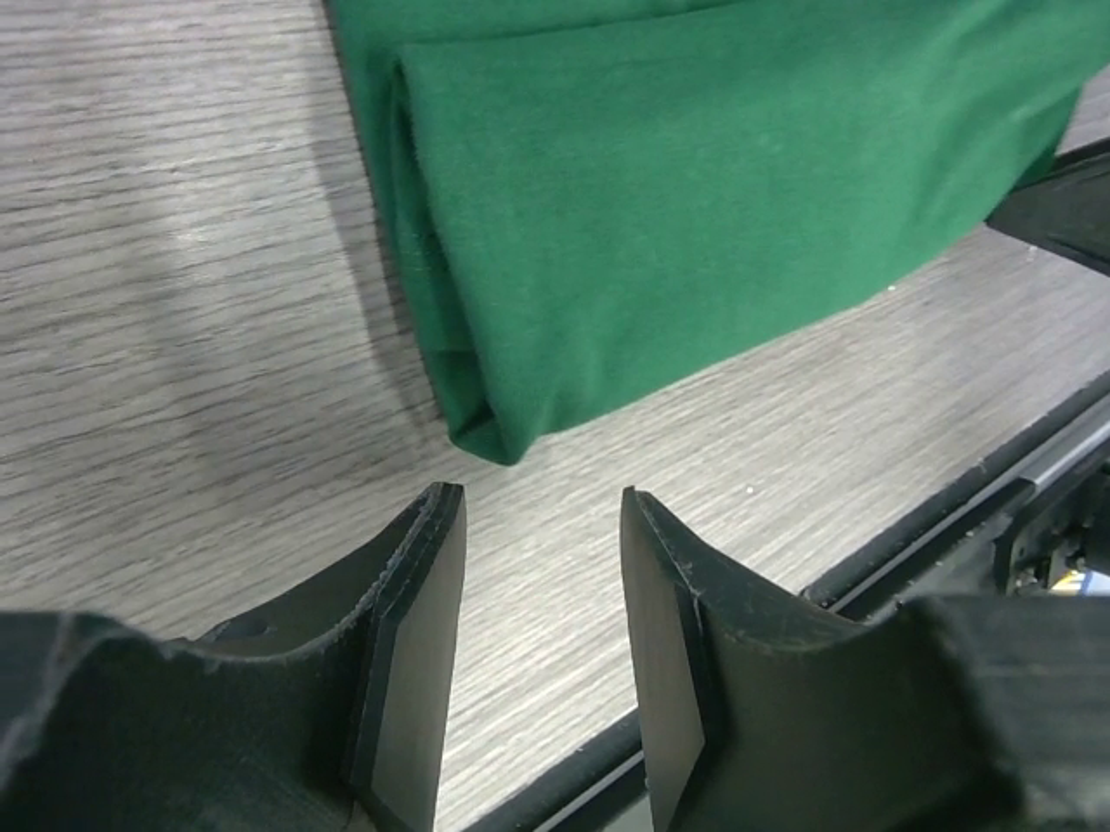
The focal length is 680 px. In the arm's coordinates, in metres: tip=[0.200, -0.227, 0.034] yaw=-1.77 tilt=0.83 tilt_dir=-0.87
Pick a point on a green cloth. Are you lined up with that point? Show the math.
Green cloth: at (630, 189)
Where the gripper would land if lowered vertically: (488, 473)
Gap right in the picture: about 0.024 m
Gap up in the picture: about 0.066 m
Picture right, in the arm's axes = (cos(yaw), sin(yaw)) = (cos(-1.77), sin(-1.77)) = (-0.198, -0.980)
Picture up, in the arm's axes = (-sin(yaw), cos(yaw)) = (0.980, -0.198)
Move = gap right * picture right + gap up * picture up = 0.024 * (-0.198, -0.980) + 0.066 * (0.980, -0.198) = (0.060, -0.037) m
Goal = tip + move = (0.200, -0.227) + (0.060, -0.037) = (0.260, -0.264) m
Length of the move = sqrt(0.060^2 + (-0.037)^2) = 0.070 m
Lined up (within 0.02 m)? 0.070 >= 0.02, so no
